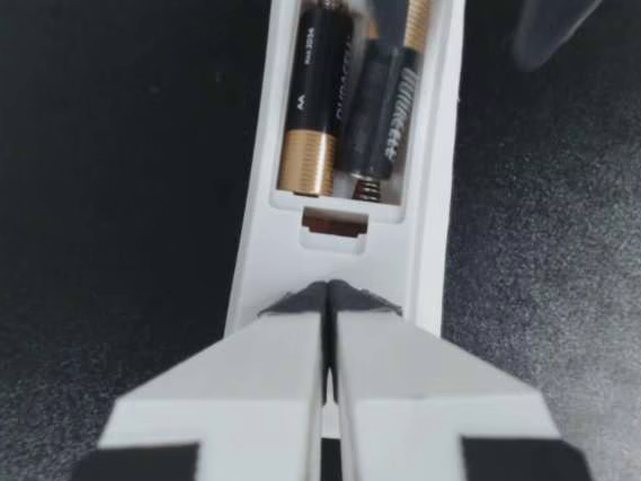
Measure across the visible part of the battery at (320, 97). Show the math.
True size ≈ 1.5 cm
Edges: (290, 93), (344, 100)
Size in the image = √((344 − 290)² + (100 − 93)²) = 54 px
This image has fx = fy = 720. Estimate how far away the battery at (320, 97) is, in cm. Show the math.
Distance from the camera = focal length × true size / size in the image = 720 × 1.5 / 54 = 20.0 cm
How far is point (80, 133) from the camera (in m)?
0.227
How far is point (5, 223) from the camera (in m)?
0.227
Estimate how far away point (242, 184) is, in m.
0.227
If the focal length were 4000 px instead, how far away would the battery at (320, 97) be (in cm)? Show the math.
Distance from the camera = focal length × true size / size in the image = 4000 × 1.5 / 54 = 111.1 cm
